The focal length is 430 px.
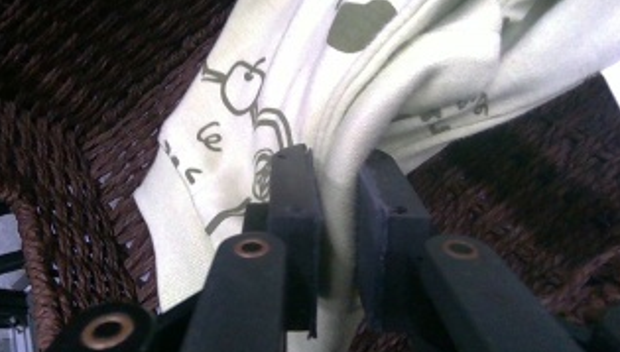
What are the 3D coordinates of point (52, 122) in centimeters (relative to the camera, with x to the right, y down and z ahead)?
(-16.7, -3.4, 26.7)

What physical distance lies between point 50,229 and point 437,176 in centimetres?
18.2

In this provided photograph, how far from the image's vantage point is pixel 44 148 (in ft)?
0.79

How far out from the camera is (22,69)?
0.23m

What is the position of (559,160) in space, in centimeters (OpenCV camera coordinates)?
(9.7, -0.6, 17.1)

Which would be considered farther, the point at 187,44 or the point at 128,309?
the point at 187,44

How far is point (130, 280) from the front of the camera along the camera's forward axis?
0.23m

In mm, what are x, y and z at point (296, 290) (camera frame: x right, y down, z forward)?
(-2, 20, 74)

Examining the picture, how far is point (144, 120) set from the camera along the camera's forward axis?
0.28 meters

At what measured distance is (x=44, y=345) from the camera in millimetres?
154

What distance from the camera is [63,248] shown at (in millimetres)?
199

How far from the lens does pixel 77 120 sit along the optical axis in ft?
0.91

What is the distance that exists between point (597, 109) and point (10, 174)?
263mm

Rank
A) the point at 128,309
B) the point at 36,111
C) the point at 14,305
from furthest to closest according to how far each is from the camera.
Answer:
the point at 36,111, the point at 14,305, the point at 128,309

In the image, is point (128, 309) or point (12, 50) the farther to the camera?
point (12, 50)

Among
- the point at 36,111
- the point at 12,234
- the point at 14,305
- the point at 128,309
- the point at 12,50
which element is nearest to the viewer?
the point at 128,309

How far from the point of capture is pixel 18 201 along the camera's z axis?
0.20 m

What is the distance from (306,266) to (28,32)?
233 millimetres

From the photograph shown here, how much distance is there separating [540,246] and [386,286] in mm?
116

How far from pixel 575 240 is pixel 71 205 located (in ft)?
0.78

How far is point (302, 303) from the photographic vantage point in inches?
2.93

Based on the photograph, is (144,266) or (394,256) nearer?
(394,256)

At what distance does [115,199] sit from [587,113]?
0.25m
